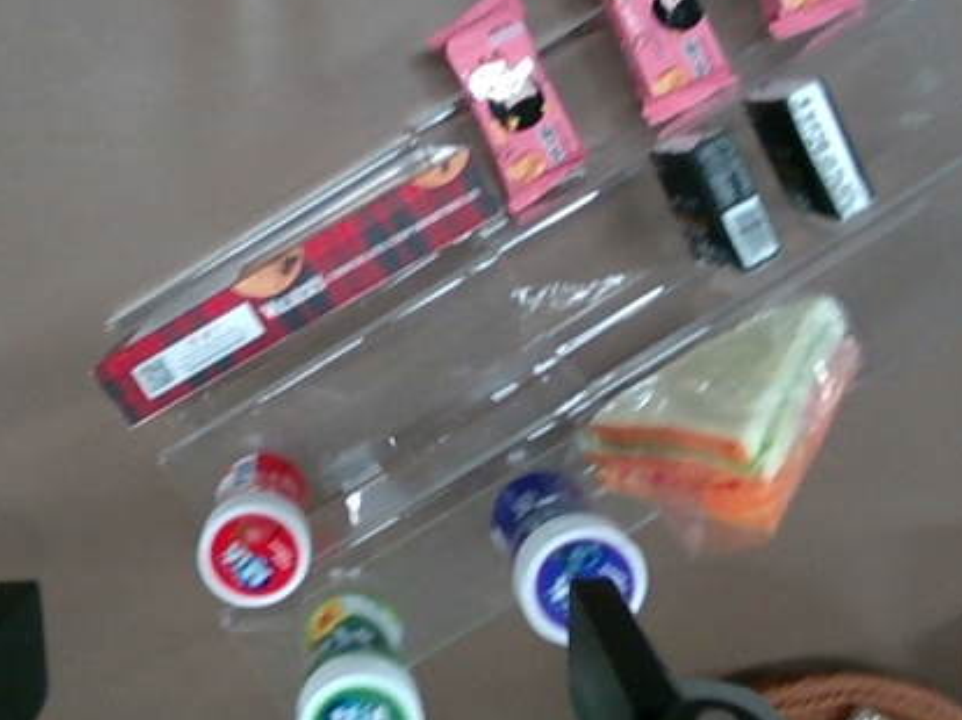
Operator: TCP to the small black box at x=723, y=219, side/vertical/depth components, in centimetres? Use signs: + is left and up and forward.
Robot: [-18.9, 4.5, 31.2]
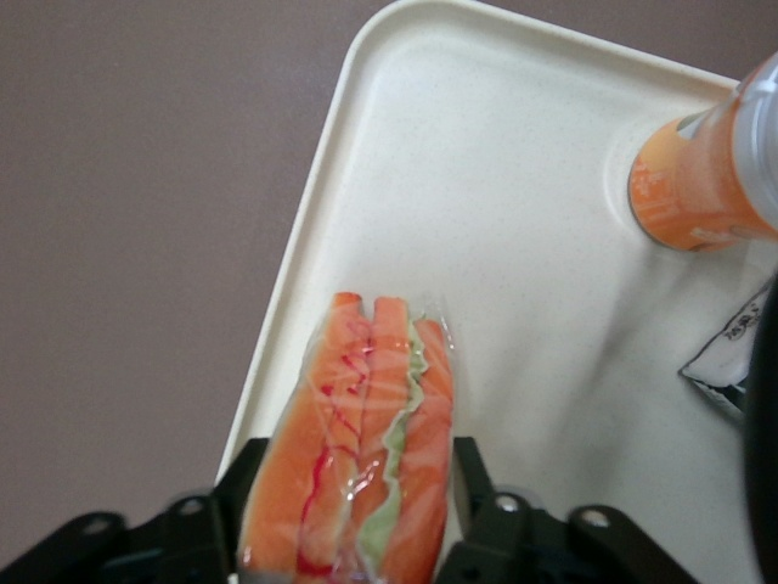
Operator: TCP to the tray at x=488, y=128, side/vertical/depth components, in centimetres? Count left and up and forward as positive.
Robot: [-4.6, 11.3, 4.3]
